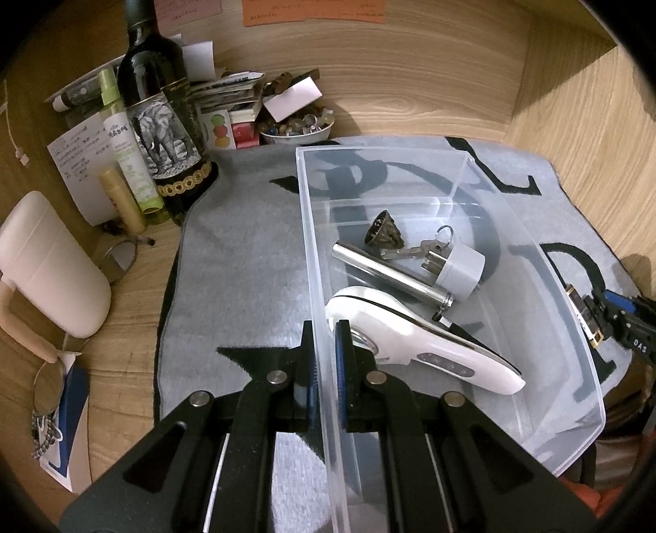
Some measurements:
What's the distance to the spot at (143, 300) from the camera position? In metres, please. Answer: About 0.204 metres.
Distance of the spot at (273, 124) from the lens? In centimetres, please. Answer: Estimated at 29.6 centimetres.
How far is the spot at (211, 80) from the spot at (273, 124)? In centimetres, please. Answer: Close to 10.7 centimetres.
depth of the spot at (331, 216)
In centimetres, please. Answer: Somewhere near 23.8 centimetres.
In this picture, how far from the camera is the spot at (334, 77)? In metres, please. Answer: Maybe 0.316 metres.
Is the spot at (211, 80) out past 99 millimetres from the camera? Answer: yes
